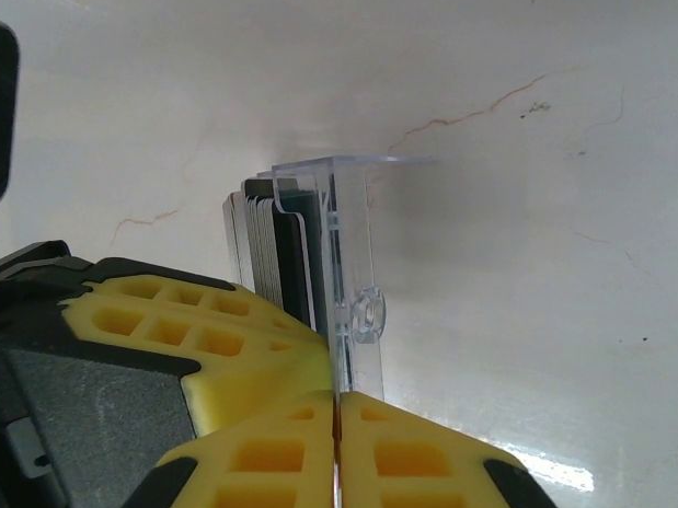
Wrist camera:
Operator: Depth ordering question: the spot at pixel (x=199, y=229) in front of the spot at pixel (x=657, y=57) relative to the camera?
Robot: No
Operator: Could you check which is nearer to the camera, the spot at pixel (x=648, y=82) or the spot at pixel (x=285, y=342)?
Robot: The spot at pixel (x=285, y=342)
Operator: i need the depth for the spot at pixel (x=497, y=281)
Robot: 19.7 cm
Operator: I'd like the distance from the camera to the spot at pixel (x=598, y=18).
Robot: 16.1 cm
Operator: Along the viewing direction, how far away is the spot at pixel (x=408, y=318)?
Robot: 22.3 cm
Operator: How far do you reckon the spot at pixel (x=598, y=18) is from the spot at pixel (x=408, y=318)?
Robot: 14.9 cm
